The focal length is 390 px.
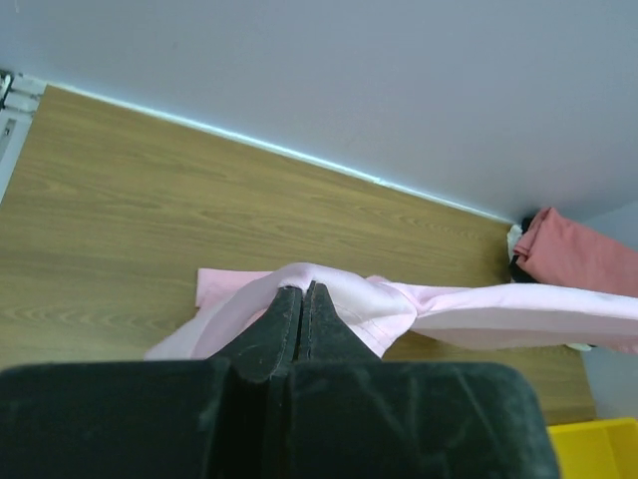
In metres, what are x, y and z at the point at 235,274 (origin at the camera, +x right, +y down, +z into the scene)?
(-0.124, 0.043, 0.563)

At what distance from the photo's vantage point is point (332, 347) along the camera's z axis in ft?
0.271

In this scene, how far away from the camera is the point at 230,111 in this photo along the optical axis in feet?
2.009

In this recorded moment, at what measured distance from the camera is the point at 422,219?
2.610ft

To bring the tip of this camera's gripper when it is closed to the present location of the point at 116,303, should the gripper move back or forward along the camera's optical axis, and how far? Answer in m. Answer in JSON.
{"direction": "forward", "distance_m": 0.333}

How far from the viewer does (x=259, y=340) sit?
0.087 m

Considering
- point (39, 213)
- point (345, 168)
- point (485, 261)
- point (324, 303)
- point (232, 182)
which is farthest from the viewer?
point (485, 261)

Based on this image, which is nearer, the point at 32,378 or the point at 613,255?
the point at 32,378

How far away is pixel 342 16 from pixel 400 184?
38.6 cm

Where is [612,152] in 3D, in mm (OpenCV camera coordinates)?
(530, -169, 703)

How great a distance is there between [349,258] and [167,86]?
1.276 feet

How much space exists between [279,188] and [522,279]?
528mm

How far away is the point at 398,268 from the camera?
2.353 feet

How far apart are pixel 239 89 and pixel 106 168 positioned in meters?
0.219

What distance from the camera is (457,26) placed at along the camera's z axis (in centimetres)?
47.7

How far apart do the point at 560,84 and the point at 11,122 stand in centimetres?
76.6

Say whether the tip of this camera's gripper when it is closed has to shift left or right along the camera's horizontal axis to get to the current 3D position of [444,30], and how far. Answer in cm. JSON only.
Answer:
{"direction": "right", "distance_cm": 15.9}

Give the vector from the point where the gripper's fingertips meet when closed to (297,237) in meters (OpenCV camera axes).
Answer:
(-0.034, -0.029, 0.492)

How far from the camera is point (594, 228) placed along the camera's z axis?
936mm

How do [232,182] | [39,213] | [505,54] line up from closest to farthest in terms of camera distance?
[39,213]
[505,54]
[232,182]

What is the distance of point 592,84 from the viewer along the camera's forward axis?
22.07 inches

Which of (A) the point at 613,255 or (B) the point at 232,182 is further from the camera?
(A) the point at 613,255

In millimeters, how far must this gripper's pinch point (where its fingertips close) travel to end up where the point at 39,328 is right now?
433

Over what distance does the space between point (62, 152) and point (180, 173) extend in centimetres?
15.3

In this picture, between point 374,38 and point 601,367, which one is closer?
point 374,38

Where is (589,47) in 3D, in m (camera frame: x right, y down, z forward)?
(0.351, -0.258, 0.505)

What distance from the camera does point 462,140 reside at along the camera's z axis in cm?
67.5
